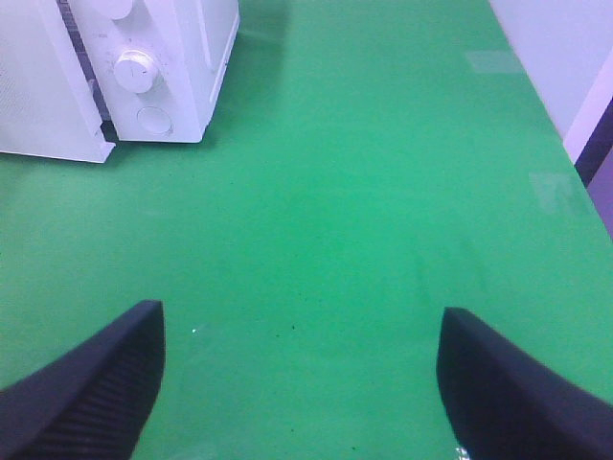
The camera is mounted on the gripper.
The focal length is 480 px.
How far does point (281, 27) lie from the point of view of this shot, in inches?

Looks like 28.4 in.

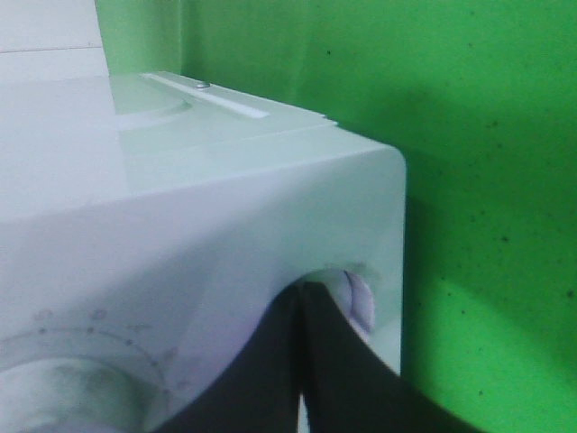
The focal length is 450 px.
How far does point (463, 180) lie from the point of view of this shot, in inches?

Looks like 4.7 in.

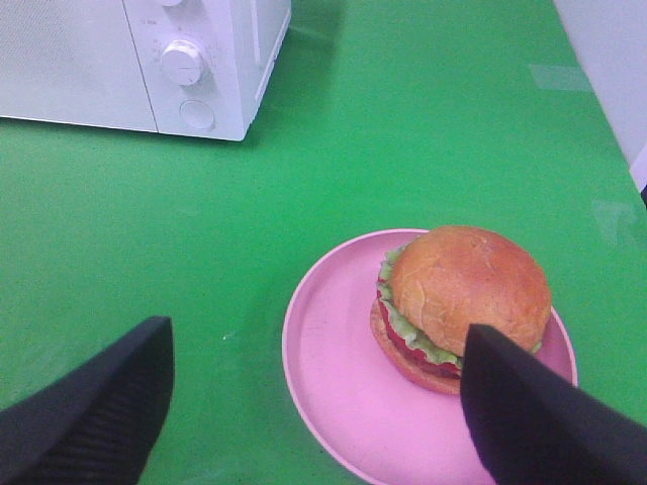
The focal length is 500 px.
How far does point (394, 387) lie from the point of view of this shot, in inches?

Looks like 14.5 in.

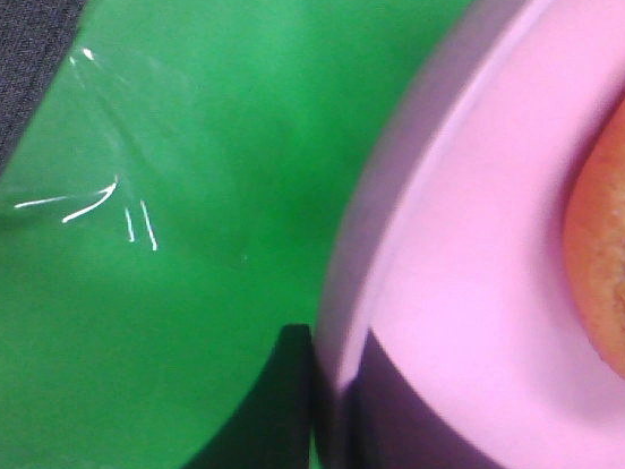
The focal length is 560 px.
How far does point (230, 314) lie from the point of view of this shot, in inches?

Looks like 8.9 in.

